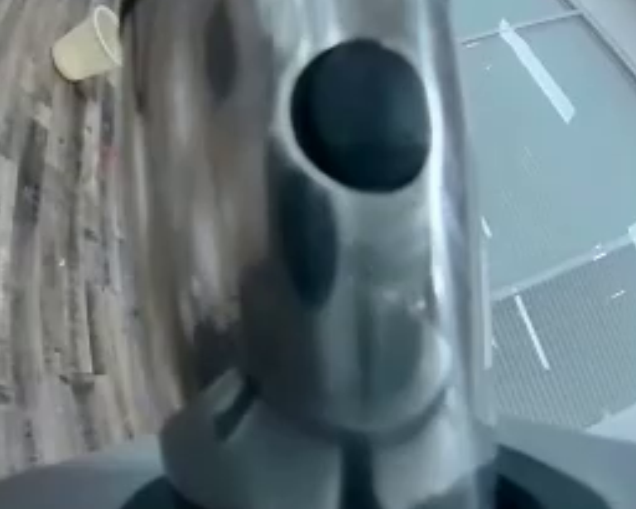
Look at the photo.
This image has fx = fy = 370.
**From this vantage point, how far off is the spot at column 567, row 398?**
About 1.03 m from the camera.

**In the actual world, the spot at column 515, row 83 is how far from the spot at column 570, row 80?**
About 0.26 m.

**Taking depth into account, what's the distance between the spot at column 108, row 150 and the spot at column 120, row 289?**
Just about 0.63 m.

